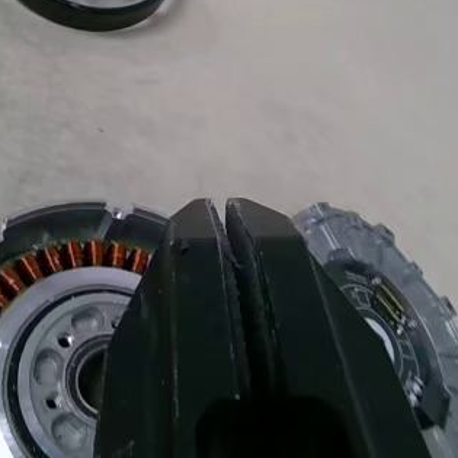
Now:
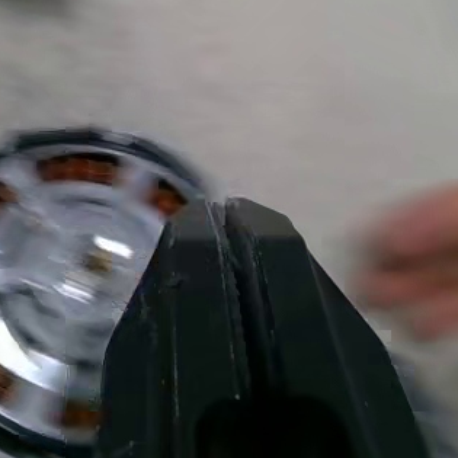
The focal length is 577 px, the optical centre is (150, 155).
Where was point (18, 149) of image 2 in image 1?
moved
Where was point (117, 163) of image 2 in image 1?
moved
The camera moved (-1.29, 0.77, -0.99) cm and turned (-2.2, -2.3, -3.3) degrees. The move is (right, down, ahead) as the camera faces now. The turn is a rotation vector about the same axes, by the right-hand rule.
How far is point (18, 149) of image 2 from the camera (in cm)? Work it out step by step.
In image 1: it moved, so can't triangulate
Depth by eye ~ 16.6 cm
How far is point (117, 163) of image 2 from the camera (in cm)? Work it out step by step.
In image 1: it moved, so can't triangulate
Depth by eye ~ 17.2 cm
